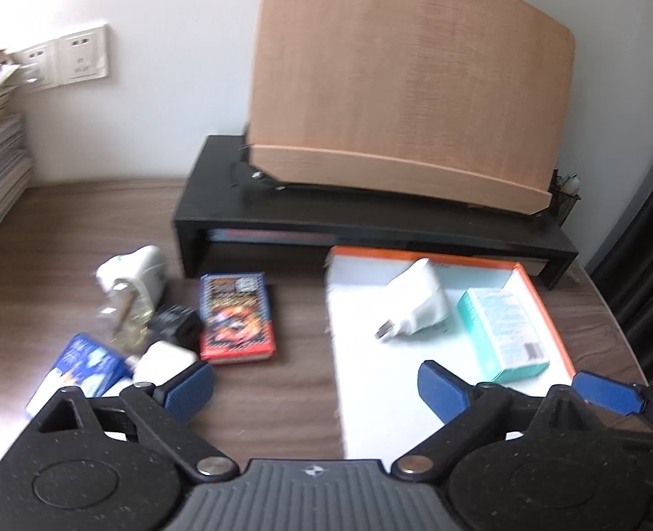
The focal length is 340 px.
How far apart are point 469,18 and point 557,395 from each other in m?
0.369

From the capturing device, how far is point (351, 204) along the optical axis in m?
0.331

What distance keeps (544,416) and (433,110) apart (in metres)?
0.326

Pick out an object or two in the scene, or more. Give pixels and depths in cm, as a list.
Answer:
- black monitor riser (364,230): 30.9 cm
- white plug adapter (421,301): 29.2 cm
- small white charger (164,363): 22.8 cm
- blue packet (82,370): 20.0 cm
- teal bandage box (500,334): 29.3 cm
- black charger (177,329): 24.2 cm

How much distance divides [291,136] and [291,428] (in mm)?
264

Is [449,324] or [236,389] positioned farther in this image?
[449,324]

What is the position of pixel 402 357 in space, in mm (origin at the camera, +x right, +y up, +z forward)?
(70, -84, 297)

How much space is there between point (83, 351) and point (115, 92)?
1.181ft

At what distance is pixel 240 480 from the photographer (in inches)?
2.07

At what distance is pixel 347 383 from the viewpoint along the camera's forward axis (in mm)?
271

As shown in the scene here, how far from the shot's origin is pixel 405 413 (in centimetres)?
25.6

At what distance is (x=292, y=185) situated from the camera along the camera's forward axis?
334 millimetres

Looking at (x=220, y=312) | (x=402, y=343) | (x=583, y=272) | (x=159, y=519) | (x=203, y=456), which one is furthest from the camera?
(x=583, y=272)

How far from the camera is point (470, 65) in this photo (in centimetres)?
29.7

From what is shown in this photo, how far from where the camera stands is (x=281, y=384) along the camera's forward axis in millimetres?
263

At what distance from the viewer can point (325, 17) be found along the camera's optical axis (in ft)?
0.857

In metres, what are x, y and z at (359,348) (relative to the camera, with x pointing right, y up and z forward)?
(0.030, -0.075, 0.298)

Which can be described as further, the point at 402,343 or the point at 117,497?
the point at 402,343
